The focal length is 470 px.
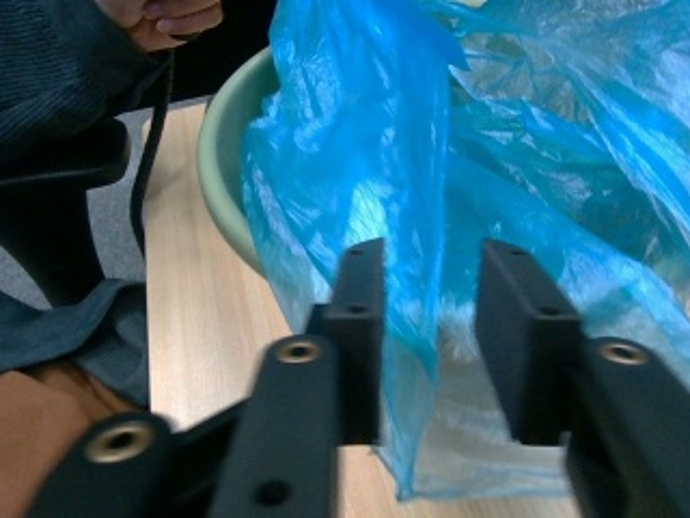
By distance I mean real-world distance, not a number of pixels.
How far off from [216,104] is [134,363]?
276 mm

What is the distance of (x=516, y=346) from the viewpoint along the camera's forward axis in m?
0.077

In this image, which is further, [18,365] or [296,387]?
[18,365]

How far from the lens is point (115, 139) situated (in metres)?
0.439

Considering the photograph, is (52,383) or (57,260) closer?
(52,383)

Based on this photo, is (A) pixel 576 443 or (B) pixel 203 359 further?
(B) pixel 203 359

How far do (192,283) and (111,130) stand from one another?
0.536 ft

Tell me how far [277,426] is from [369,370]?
0.022 metres

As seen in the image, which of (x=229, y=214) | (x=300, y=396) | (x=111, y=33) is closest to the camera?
(x=300, y=396)

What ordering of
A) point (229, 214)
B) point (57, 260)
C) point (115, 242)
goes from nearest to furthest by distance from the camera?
1. point (229, 214)
2. point (57, 260)
3. point (115, 242)

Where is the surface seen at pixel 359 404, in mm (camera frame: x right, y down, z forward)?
(2, 24, 77)

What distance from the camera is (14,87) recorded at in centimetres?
37.4

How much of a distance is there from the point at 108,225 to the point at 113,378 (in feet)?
3.186

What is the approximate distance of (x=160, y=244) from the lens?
447 millimetres

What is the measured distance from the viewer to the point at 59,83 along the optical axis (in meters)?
0.376

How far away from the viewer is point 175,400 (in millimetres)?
341

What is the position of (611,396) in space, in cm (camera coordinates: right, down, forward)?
(3.5, 1.8, 5.8)

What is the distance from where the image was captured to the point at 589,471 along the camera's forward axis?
0.209 ft

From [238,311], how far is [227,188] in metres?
0.222

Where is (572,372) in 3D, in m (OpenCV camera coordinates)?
(0.035, 0.017, 0.069)

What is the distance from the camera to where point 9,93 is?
0.376 m

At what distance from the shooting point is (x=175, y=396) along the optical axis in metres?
0.343

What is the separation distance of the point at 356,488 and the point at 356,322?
25.1 cm
